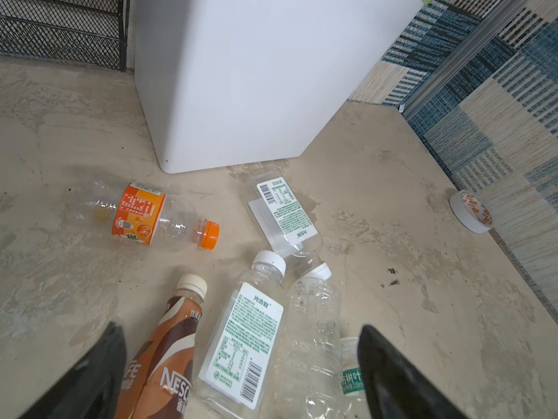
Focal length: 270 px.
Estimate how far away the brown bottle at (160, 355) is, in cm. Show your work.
True size ≈ 4.6 cm
Endpoints: (140, 350), (192, 364)
Size in pixels = sqrt((192 - 140)^2 + (364 - 350)^2) = 54 px
Distance from the camera = focal length * true size / size in pixels = 270 * 4.6 / 54 = 23.0 cm
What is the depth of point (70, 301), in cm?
27.0
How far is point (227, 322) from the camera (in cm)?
27.4
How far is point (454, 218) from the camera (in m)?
0.59
